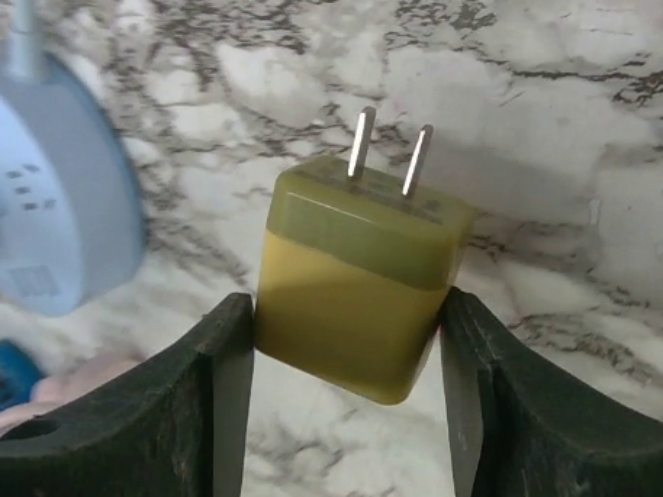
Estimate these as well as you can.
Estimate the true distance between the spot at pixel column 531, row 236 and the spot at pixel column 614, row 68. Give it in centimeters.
approx. 4.6 centimeters
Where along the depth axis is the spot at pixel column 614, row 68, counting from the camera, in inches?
approx. 4.9 inches
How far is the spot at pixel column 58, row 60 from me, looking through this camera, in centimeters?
approx. 23.7 centimeters
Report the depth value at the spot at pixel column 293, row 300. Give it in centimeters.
approx. 13.5 centimeters
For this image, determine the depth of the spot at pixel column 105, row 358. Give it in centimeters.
approx. 31.2 centimeters
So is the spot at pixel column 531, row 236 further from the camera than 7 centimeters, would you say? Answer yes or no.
yes
